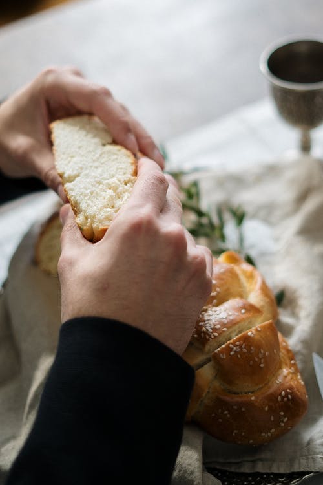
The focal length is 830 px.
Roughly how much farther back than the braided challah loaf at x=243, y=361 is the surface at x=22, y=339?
117 mm
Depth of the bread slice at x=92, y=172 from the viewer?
710 mm
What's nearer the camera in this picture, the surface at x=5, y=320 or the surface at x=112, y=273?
The surface at x=112, y=273
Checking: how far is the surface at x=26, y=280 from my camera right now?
815 mm
